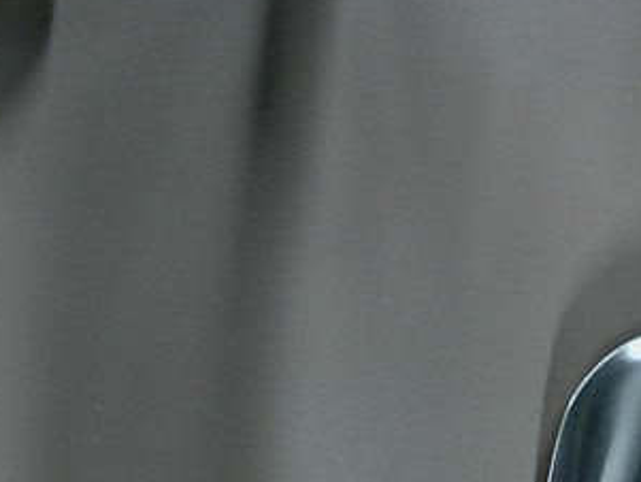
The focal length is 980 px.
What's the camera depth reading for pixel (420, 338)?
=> Roughly 370 millimeters
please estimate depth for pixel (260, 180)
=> Roughly 374 millimeters
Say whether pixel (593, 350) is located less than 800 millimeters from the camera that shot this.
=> Yes
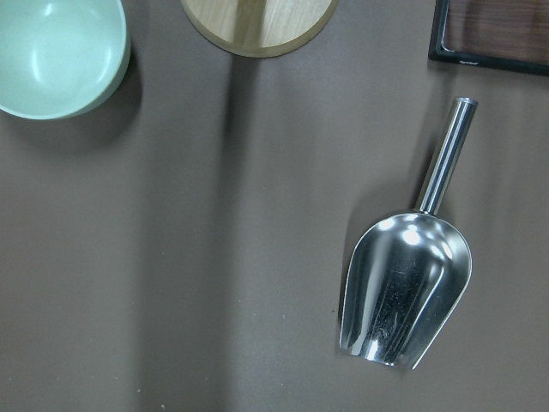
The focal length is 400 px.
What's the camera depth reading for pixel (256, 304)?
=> Roughly 370 millimeters
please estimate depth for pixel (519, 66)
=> Roughly 350 millimeters
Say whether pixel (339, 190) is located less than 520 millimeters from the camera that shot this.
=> Yes
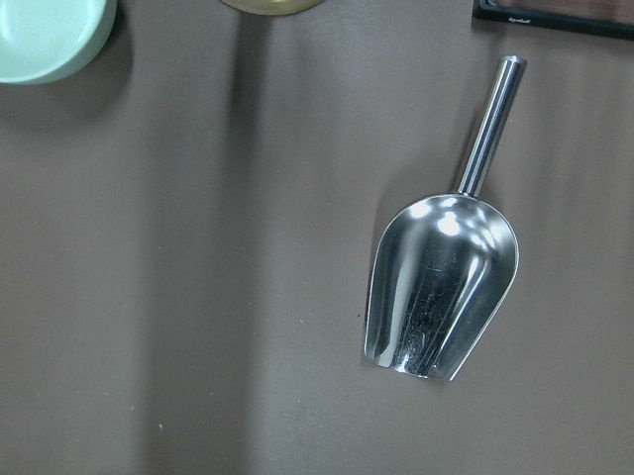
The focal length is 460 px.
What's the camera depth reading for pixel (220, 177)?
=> Roughly 358 millimeters
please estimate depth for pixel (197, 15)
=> Roughly 352 millimeters
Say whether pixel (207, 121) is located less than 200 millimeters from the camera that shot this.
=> No
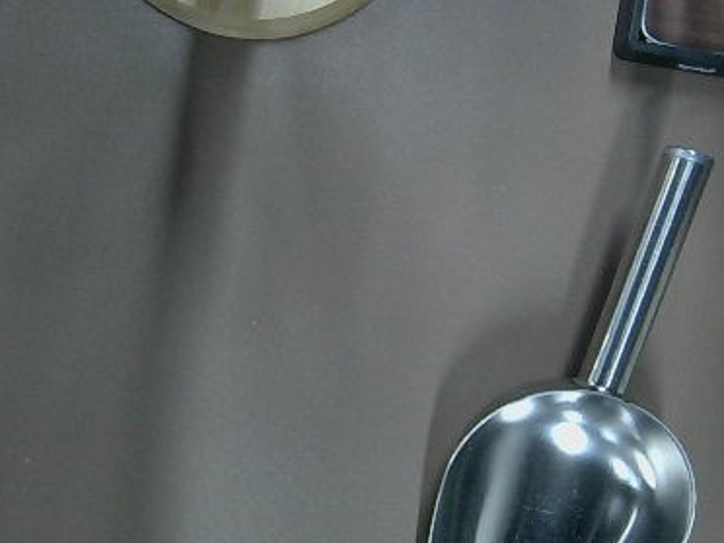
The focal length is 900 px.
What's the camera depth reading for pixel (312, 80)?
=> Roughly 381 millimeters
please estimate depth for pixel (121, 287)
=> Roughly 372 millimeters
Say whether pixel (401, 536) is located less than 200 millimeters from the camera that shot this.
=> No
